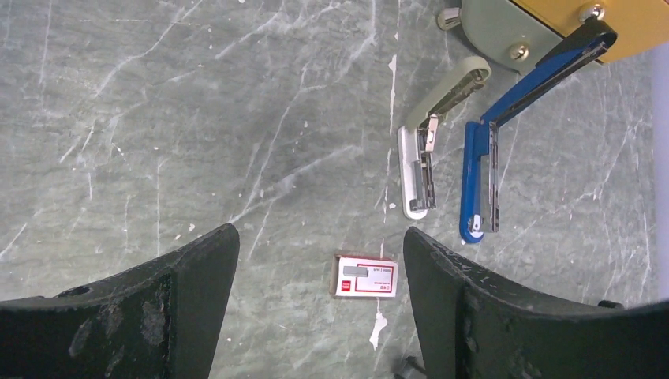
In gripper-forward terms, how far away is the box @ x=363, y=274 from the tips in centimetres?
6.9 centimeters.
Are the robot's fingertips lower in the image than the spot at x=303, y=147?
Yes.
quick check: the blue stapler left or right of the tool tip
Right.
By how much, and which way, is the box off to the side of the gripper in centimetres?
Right 3.5 centimeters.
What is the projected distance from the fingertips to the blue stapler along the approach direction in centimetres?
23.5 centimeters.
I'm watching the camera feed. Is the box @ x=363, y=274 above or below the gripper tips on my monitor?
Below.
